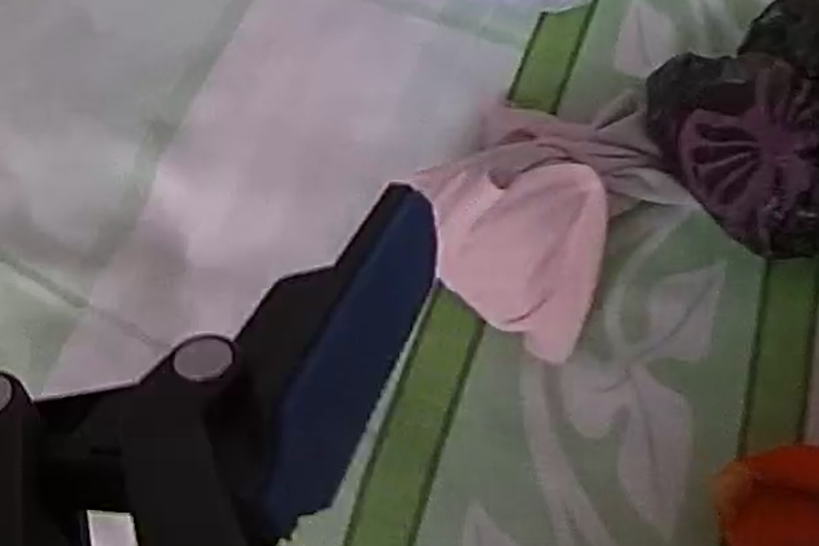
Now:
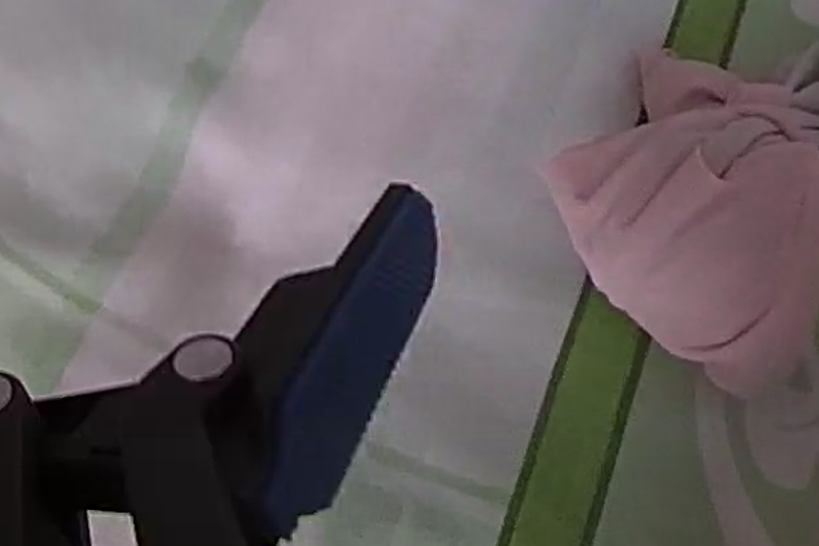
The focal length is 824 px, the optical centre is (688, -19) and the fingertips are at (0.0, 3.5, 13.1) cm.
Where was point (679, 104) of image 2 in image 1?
[502, 140]
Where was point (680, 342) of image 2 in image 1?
[494, 319]
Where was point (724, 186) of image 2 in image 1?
[505, 197]
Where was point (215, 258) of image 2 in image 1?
[172, 267]
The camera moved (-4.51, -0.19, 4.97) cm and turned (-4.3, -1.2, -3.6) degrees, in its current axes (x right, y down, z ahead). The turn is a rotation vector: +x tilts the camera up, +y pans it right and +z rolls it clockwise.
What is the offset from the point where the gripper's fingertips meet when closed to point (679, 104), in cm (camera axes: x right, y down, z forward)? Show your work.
Same point in image 1: (502, 140)
Lens distortion: small
With the camera's turn undone = (502, 140) rotated by (4.3, 1.2, 3.6) degrees = (514, 65)
Disparity in x = 514 - 679 = -165 px
Pixels from centre = 514 - 688 = -174 px
Depth = (focal length * move right - pixels from centre * move ahead) / disparity = (824 * (-4.51) - (-174) * 4.97) / (-165) = (-3716.24 - (-864.78)) / (-165) = -2851.46 / (-165) = 17.3 cm
Right of the camera = (x - centre x) * depth / focal length = (679 - 688) * 17.3 / 824 = -0.2 cm
Down from the camera = (y - centre y) * depth / focal length = (104 - (-19)) * 17.3 / 824 = 2.6 cm
Offset = (right, down, depth) - fingertips = (-0.2, 2.6, 17.3) - (0.0, 3.5, 13.1) = (-0.2, -0.9, 4.2) cm
Between the fingers? no
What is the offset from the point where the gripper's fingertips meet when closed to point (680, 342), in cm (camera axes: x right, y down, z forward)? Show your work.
Same point in image 1: (494, 319)
Lens distortion: too large to triangulate
Estimated depth ≈ 13.7 cm
Right of the camera ≈ -0.1 cm
Down from the camera ≈ 6.4 cm
Offset = (right, down, depth) - fingertips = (-0.1, 6.4, 13.7) - (0.0, 3.5, 13.1) = (-0.1, 2.9, 0.6) cm
Between the fingers? no
